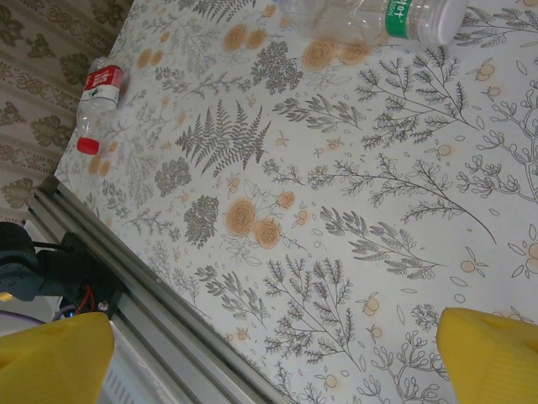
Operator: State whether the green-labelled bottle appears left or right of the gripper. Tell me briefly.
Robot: Confirmed: right.
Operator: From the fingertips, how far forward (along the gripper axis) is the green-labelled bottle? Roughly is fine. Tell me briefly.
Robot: That'd be 0.24 m.
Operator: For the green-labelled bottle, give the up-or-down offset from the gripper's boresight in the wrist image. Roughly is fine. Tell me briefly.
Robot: Move 0.09 m up.
